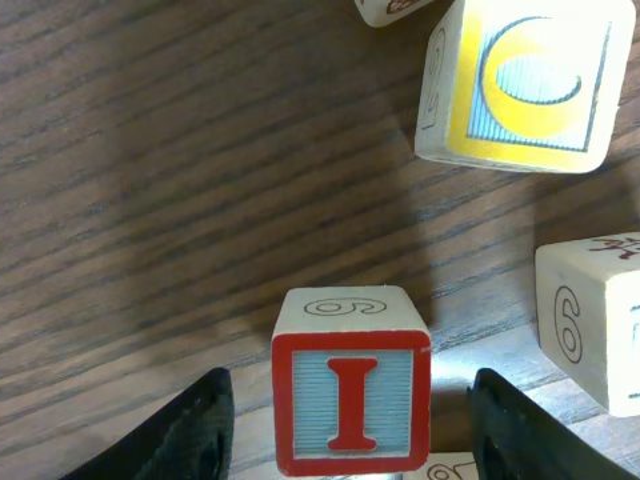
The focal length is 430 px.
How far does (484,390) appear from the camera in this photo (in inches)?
3.25

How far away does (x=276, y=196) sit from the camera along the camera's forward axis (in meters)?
0.106

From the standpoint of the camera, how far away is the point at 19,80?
0.104m

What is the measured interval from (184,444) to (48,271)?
0.065 m

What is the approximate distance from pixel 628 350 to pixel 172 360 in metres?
0.104

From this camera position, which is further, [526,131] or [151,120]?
[151,120]

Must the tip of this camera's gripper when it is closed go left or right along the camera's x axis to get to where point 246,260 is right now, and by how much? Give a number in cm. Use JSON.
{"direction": "left", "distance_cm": 2.3}

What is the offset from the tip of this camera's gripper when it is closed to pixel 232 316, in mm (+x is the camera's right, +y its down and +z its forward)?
(-27, -14, 17)

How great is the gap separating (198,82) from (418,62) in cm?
5.2

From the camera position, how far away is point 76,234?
10.9 cm

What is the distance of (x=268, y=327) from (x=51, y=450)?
0.068m

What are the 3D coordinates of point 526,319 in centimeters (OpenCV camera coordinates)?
(5.4, 2.1, 11.0)

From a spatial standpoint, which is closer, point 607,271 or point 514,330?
point 607,271

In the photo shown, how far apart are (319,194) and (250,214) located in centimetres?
1.8

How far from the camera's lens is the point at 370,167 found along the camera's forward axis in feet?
0.343

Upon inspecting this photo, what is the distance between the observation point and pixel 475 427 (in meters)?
0.085

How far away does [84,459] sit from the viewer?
11.9 cm

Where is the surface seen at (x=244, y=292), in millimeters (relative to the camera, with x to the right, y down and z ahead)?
(-19, 13, 110)

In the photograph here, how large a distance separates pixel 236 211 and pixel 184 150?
0.019 metres

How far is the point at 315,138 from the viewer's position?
0.340 feet

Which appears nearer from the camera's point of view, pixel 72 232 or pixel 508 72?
pixel 508 72

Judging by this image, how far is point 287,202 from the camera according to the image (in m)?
0.106

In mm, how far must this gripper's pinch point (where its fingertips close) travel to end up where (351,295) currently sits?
22

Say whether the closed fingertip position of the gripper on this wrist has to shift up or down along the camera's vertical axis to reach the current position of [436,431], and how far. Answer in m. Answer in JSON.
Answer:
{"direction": "down", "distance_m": 0.018}

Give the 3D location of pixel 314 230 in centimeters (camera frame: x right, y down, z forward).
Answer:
(-0.1, -0.2, 10.7)
